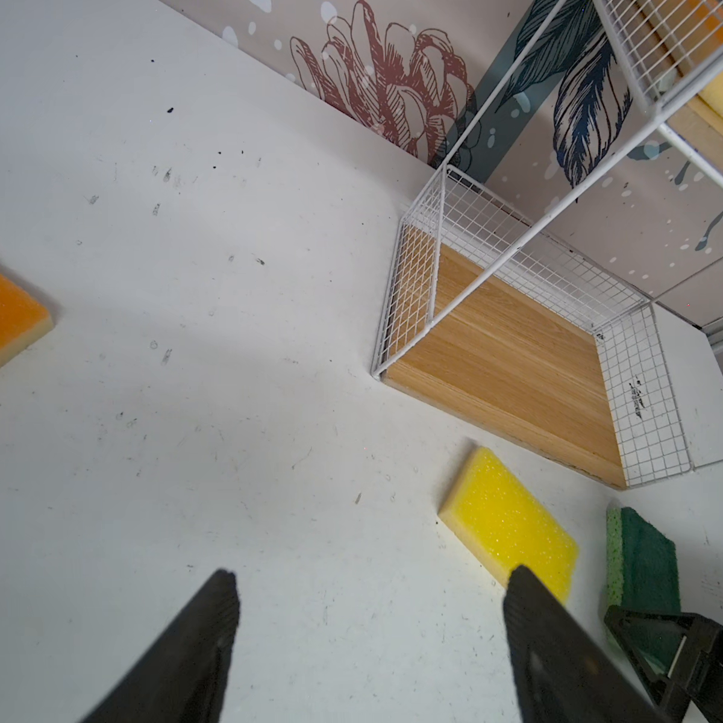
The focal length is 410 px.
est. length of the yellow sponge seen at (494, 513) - 12 centimeters
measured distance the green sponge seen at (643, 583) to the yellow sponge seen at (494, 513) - 17 centimeters
